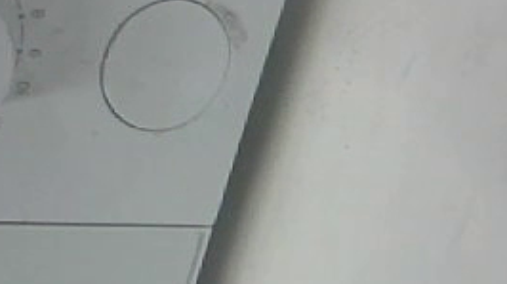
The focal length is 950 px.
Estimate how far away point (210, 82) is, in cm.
24.6
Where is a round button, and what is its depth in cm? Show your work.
Position in the image: (170, 52)
Edge pixels: (135, 125), (196, 3)
Size in pixels = √((196 − 135)² + (125 − 3)²) = 136 px
Physical size ≈ 3.4 cm
Depth = focal length × physical size ÷ size in pixels = 950 × 3.4 ÷ 136 = 23.8 cm
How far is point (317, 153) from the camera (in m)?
0.25
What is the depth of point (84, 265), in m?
0.26
